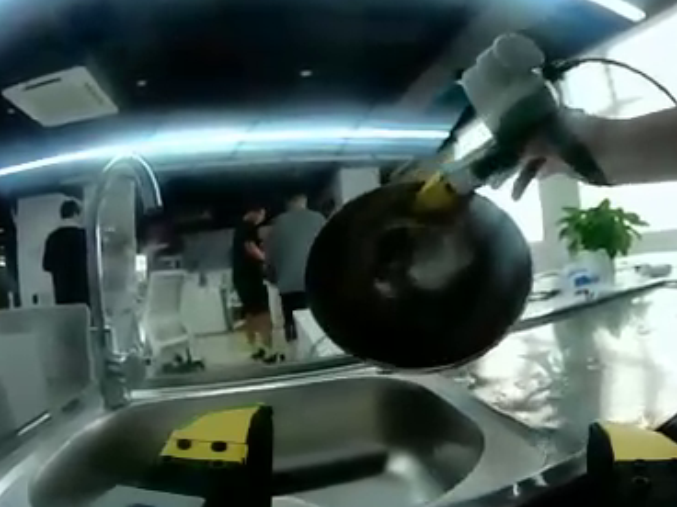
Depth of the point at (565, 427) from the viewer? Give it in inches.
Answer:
9.7 in
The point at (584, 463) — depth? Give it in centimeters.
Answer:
17.1 cm
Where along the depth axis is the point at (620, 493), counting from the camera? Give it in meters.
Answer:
0.056 m
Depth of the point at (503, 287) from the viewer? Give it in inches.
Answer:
12.4 in
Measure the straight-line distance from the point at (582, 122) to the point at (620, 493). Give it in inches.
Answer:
12.6 in
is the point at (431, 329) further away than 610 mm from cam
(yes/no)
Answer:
No
